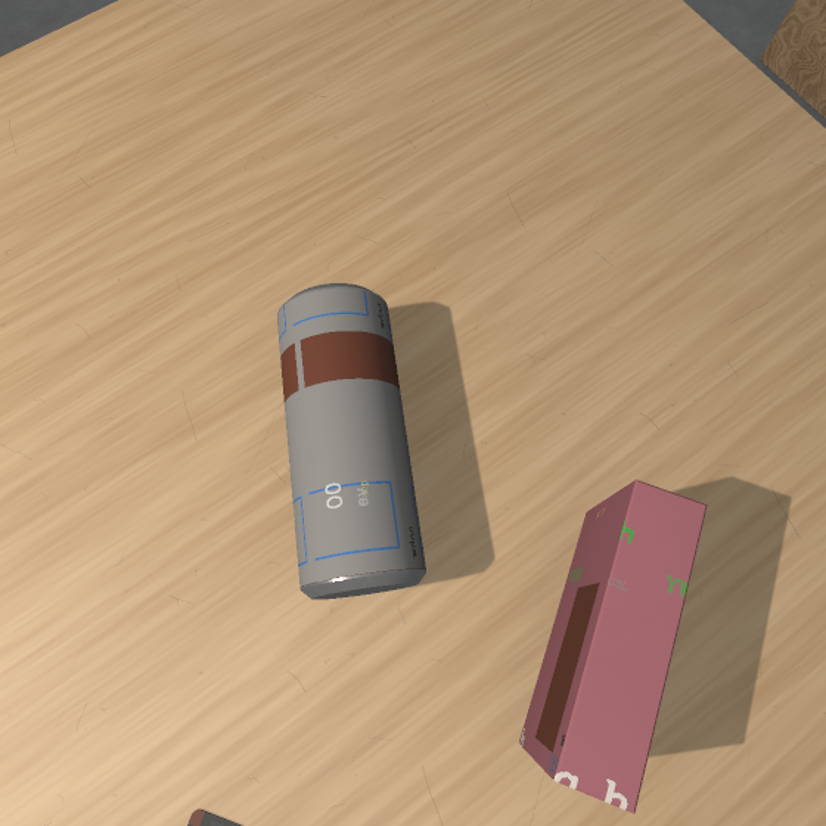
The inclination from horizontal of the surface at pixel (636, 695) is 0 deg.
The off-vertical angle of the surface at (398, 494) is 42 deg.
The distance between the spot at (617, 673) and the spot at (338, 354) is 16.2 cm.
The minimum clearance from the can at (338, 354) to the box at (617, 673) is 6.1 cm.
